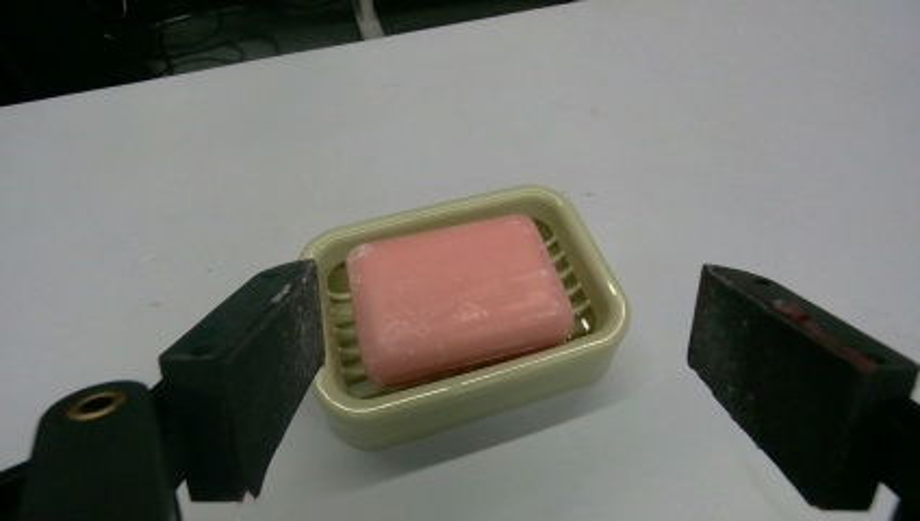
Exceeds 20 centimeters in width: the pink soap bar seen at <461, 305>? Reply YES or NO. NO
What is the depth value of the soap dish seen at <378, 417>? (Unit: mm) 159 millimeters
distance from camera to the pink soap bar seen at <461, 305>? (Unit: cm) 16.5 centimeters
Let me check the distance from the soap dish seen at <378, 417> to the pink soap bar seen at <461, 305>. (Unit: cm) 4.7 centimeters
